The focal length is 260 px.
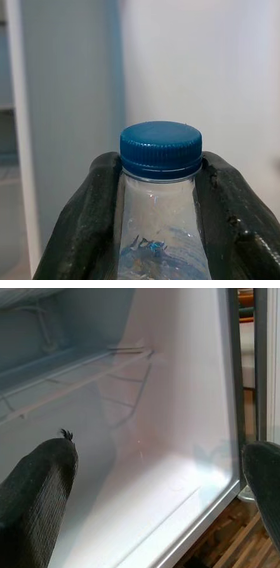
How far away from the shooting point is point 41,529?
2.67 inches

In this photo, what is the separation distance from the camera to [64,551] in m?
0.32

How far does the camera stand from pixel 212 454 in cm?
35.9

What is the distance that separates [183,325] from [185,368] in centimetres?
5.1

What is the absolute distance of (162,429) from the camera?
1.361 ft

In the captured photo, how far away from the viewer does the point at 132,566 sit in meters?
0.28

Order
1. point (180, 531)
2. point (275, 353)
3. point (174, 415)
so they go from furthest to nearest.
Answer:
point (174, 415) > point (180, 531) > point (275, 353)

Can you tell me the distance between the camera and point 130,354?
0.37 m

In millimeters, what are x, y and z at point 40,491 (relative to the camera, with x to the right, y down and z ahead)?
(-25, 16, 66)

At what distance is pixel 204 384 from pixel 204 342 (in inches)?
2.02

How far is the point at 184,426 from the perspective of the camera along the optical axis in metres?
0.37

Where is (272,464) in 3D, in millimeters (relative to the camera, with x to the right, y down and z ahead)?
(41, 11, 80)

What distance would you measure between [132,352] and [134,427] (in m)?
0.13

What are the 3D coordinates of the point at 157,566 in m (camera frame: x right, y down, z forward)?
(0.019, 0.146, 0.275)

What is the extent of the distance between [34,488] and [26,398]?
25.6cm

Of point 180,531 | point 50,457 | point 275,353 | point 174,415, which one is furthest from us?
point 174,415

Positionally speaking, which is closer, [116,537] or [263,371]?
[263,371]

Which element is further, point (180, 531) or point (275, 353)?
point (180, 531)

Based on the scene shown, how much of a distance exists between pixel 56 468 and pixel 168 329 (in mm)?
271

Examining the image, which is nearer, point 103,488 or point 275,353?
point 275,353

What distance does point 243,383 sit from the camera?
281mm

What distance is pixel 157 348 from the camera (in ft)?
1.10

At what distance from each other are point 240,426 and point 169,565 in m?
0.18
